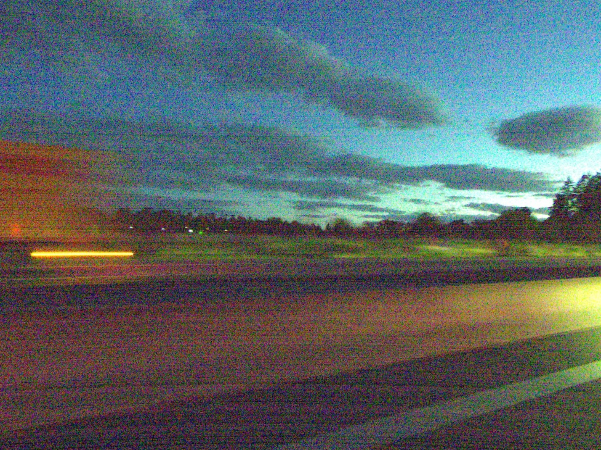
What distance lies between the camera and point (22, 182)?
12.4 meters

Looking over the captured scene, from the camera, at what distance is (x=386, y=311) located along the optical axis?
5028mm

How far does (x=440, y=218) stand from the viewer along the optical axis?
1903 inches

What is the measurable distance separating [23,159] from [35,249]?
277 cm

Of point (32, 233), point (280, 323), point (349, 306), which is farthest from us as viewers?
point (32, 233)

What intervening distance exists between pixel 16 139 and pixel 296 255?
58.2ft

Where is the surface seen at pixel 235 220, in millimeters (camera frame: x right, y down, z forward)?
(-5932, -383, 37522)

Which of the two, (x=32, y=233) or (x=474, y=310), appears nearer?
(x=474, y=310)

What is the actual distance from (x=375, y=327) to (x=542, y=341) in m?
2.96

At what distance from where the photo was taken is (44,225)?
12.7 meters

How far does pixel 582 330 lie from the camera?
7052 millimetres

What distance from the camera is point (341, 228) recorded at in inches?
1668

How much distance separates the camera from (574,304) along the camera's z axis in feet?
24.2

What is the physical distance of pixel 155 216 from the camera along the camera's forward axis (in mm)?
14563

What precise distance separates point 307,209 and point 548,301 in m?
21.5

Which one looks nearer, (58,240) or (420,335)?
(420,335)

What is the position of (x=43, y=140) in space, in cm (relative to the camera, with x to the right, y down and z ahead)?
(-817, -257, 1283)

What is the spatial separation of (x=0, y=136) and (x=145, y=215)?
15.7 feet

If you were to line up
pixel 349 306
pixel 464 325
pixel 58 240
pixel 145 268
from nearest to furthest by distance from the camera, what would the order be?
pixel 349 306 → pixel 464 325 → pixel 58 240 → pixel 145 268

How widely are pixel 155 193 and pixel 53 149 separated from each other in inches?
135

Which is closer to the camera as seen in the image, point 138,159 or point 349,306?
point 349,306

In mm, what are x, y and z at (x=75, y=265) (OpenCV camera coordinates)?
(-7426, 1280, 13253)

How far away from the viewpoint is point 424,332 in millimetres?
5290
